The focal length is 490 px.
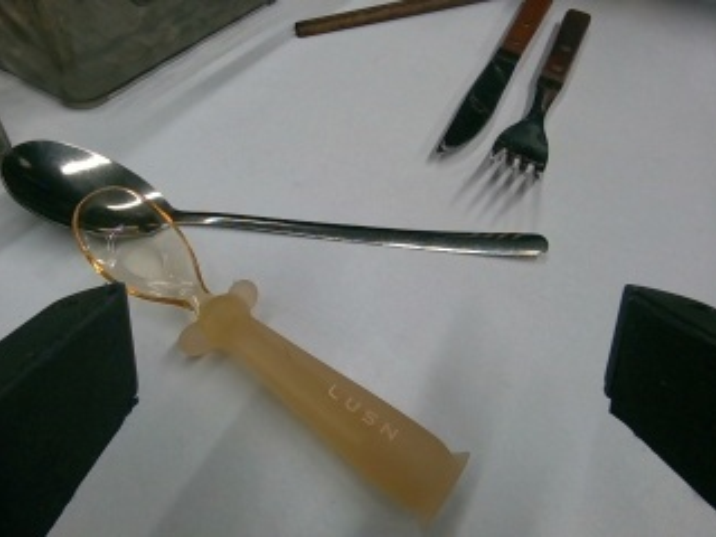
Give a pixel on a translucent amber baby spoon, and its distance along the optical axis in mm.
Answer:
(300, 381), 124 mm

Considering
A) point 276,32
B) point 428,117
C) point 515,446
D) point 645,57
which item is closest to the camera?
point 515,446

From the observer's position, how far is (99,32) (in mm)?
178

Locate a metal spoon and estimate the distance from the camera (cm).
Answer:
[300, 231], 17.2 cm

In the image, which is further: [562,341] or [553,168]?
[553,168]

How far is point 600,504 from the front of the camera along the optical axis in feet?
0.43

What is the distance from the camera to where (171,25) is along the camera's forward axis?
0.21m

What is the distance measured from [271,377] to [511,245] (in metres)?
0.11

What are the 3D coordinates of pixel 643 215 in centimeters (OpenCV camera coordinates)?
(12.0, -2.2, 21.2)

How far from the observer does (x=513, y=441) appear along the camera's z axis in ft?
0.46

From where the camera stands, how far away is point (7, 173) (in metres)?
0.14

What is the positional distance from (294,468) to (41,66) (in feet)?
0.58

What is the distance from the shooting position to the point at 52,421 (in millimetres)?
62

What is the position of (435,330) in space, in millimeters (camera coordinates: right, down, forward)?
(24, 20, 157)

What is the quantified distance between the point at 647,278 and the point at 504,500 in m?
0.11

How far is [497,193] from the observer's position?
204 mm

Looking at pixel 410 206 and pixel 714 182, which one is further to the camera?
pixel 714 182

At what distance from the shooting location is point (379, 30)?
27.7 cm

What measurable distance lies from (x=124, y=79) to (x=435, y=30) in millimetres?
180
